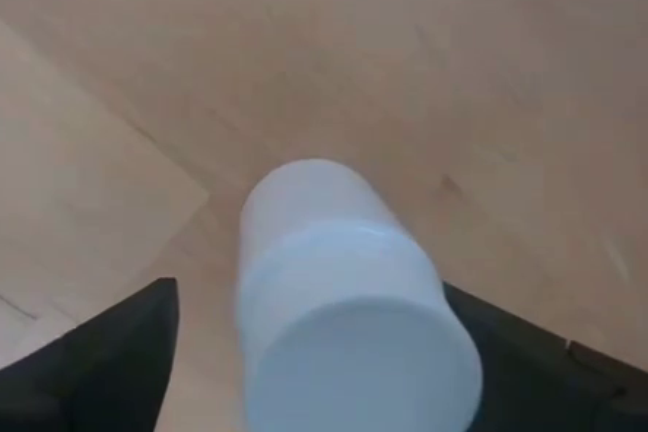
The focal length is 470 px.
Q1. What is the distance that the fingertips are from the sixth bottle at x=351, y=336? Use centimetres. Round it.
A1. It measures 4 cm.

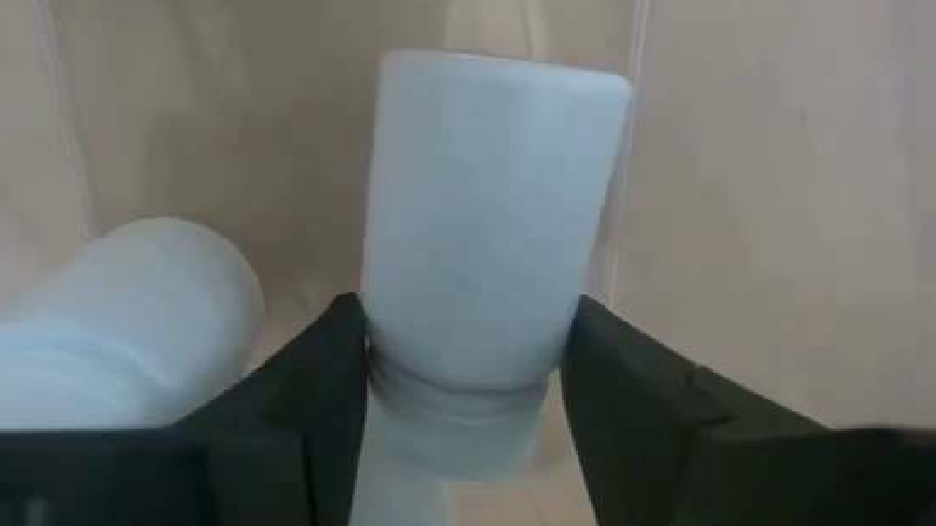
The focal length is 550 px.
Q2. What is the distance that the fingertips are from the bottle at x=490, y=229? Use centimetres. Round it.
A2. It measures 3 cm.

